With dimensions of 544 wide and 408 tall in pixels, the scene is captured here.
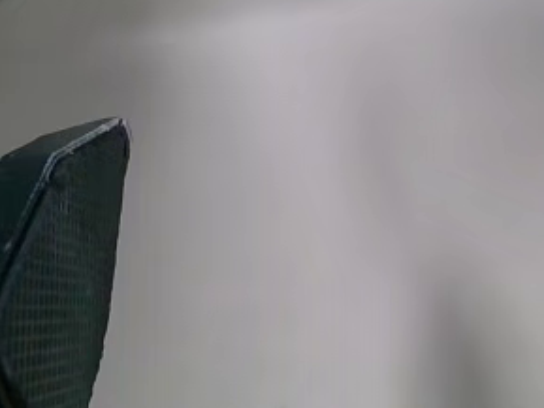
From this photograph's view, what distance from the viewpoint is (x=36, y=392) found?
0.07 meters

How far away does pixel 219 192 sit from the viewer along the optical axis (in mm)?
248

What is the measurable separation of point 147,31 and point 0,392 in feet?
0.88

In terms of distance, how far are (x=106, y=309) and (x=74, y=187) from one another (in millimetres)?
18

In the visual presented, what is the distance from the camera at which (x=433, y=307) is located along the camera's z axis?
0.699 ft

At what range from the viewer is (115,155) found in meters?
0.10

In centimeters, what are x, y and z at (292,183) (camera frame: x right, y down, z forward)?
(0.7, -0.7, 24.9)

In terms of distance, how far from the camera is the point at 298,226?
0.773ft

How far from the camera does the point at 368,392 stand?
0.646 feet

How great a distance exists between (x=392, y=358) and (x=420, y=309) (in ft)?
0.06

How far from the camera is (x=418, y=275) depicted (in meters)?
0.22

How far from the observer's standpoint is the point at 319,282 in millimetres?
221

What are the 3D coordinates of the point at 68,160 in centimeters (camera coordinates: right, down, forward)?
(-2.2, -0.5, 8.1)

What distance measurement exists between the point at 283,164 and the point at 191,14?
0.339ft

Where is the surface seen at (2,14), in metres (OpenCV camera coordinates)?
(-0.120, -0.085, 0.329)

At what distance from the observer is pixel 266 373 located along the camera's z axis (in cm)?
20.3
